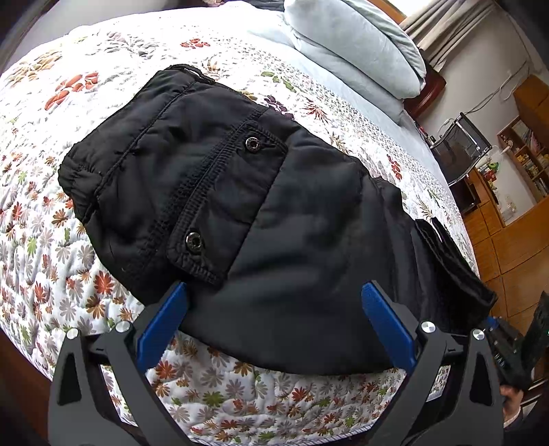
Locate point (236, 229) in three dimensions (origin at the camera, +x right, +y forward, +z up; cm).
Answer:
(-2.5, 12.9, -0.3)

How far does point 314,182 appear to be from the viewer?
0.17 metres

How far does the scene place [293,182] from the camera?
0.16m

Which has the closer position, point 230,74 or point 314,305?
point 314,305

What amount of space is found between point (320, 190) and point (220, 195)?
0.09 meters

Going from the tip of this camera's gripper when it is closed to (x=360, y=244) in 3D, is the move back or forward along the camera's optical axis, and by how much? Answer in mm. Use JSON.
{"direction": "forward", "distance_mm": 48}

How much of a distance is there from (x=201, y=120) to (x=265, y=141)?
5.4 centimetres

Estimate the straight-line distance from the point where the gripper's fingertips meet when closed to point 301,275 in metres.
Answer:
0.02

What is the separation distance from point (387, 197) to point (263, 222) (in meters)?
0.20

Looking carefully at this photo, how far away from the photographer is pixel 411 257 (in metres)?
0.22

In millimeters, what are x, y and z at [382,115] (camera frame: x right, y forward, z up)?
(497, 792, 510)

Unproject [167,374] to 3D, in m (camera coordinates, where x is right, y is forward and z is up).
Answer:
(-0.065, 0.090, -0.090)

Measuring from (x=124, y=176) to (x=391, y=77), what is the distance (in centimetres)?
104.5

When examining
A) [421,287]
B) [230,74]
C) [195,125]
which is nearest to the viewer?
[195,125]

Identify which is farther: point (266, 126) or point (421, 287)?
point (421, 287)

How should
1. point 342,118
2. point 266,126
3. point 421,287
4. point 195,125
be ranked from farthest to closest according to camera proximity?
1. point 342,118
2. point 421,287
3. point 266,126
4. point 195,125

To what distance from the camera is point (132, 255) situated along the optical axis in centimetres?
8.7

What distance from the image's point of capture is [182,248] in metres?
0.10

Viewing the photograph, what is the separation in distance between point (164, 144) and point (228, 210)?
0.06 meters

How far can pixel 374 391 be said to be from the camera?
158 millimetres

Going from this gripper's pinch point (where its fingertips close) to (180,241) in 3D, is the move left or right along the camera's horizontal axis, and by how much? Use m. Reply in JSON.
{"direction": "left", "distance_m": 0.051}

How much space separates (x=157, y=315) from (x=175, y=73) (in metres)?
0.19

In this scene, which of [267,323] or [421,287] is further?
[421,287]

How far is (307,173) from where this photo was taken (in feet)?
0.57

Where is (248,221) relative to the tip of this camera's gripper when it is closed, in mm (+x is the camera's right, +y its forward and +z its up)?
(-18, 4, 37)

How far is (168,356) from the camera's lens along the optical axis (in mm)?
96

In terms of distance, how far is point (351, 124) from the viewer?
51.7 centimetres
